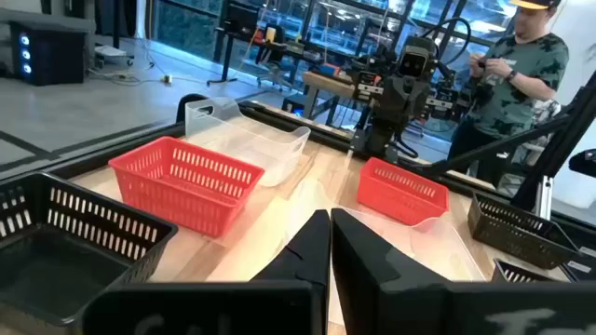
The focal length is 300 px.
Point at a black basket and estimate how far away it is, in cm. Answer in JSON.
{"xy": [84, 243], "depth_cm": 29.0}
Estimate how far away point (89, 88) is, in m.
3.128
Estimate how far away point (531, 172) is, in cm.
67.9
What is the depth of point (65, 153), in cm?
200.0
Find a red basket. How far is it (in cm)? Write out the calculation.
Location: (164, 187)
Edges: (112, 159), (244, 205)
Size in pixels = √((244 - 112)² + (205 - 159)²) = 140 px
Physical size ≈ 15.8 cm
Distance = focal length × physical size / size in pixels = 300 × 15.8 / 140 = 33.9 cm
